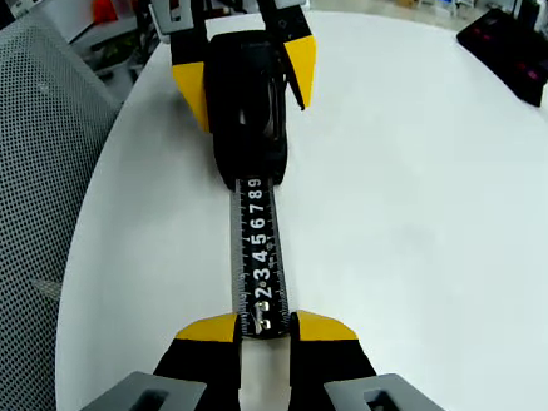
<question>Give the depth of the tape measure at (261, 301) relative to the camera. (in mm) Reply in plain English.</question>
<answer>Seen from the camera, the tape measure at (261, 301) lies at a depth of 117mm.</answer>
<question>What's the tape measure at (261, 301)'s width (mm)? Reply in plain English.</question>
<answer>The real width of the tape measure at (261, 301) is roughly 25mm.</answer>
